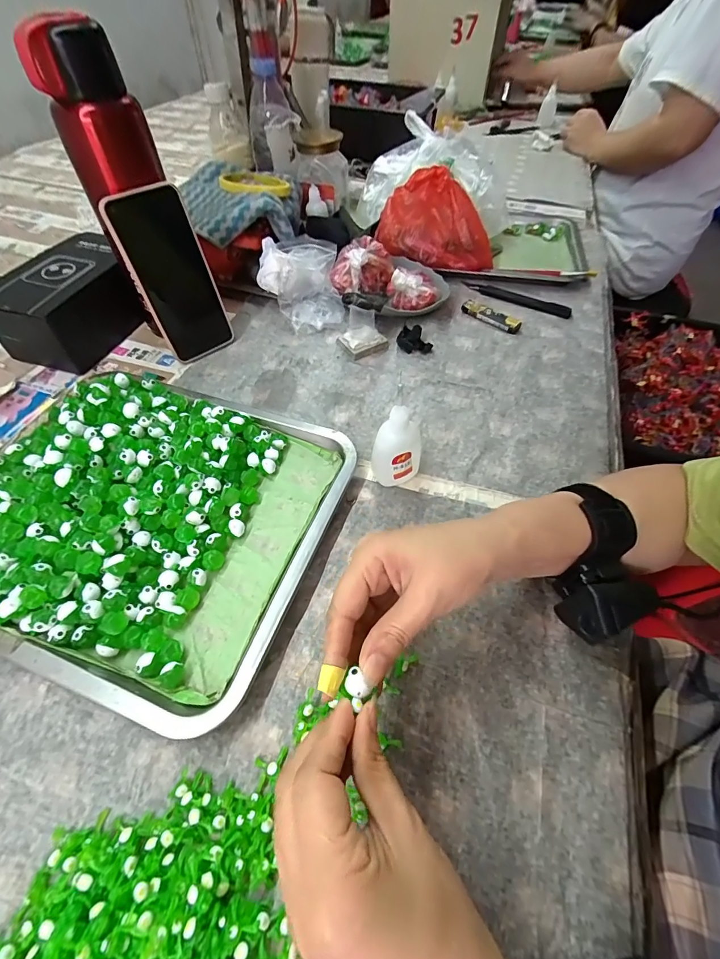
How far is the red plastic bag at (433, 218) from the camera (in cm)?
55.0
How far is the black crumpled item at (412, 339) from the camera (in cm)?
49.2
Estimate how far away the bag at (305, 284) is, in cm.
51.7
